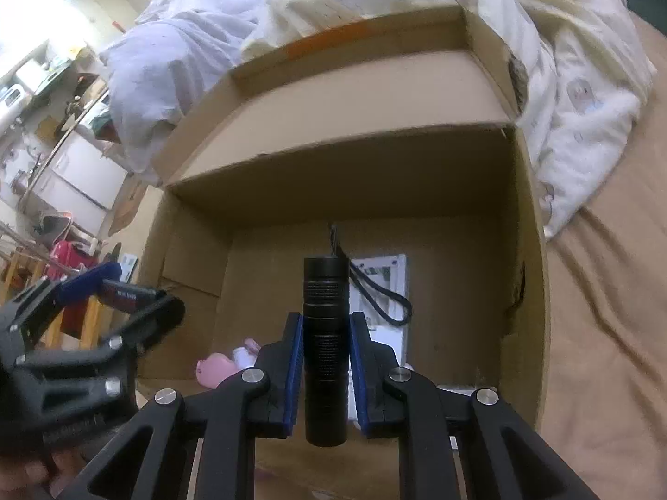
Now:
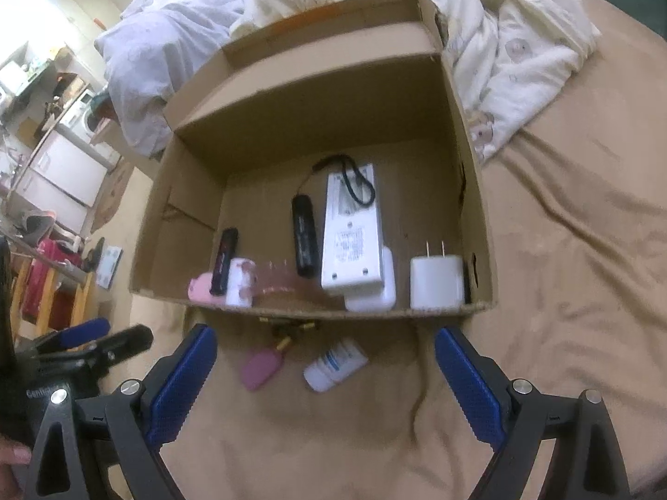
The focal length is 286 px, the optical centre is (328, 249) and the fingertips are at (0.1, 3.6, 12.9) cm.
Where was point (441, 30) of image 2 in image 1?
[517, 88]
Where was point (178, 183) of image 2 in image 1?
[173, 247]
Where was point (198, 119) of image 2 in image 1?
[191, 178]
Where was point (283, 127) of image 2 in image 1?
[296, 192]
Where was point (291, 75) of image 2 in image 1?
[307, 132]
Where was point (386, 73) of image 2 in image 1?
[434, 141]
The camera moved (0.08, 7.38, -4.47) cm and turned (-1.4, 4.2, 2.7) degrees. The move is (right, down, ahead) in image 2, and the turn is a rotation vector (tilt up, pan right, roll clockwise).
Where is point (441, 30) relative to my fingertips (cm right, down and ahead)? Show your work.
Match in image 1: (517, 88)
Lens distortion: too large to triangulate
Estimated depth: about 15.6 cm
Right of the camera: about 8.5 cm
Down from the camera: about -16.5 cm
From the fingertips = (right, down, depth) - fingertips = (8.5, -16.5, 15.6) - (0.1, 3.6, 12.9) = (8.4, -20.1, 2.7) cm
Between the fingers? no
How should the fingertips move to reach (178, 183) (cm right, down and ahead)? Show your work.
Match in image 1: (173, 247)
Lens distortion: too large to triangulate
Estimated depth: about 27.5 cm
Right of the camera: about -16.4 cm
Down from the camera: about -7.2 cm
From the fingertips = (right, down, depth) - fingertips = (-16.4, -7.2, 27.5) - (0.1, 3.6, 12.9) = (-16.5, -10.8, 14.6) cm
Between the fingers? no
